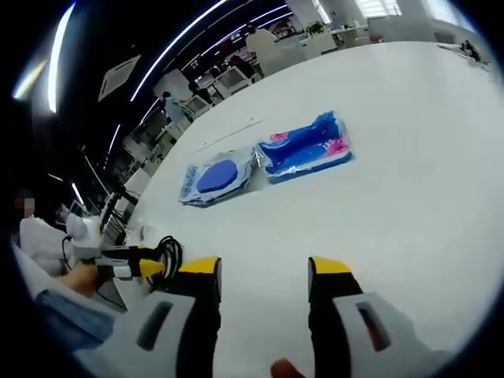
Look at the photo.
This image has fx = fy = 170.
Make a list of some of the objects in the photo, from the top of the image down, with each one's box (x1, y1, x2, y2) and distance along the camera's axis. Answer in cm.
1. blue tissue pack: [256, 111, 353, 183]; 22.6 cm
2. blue tissue pack: [179, 146, 257, 207]; 30.9 cm

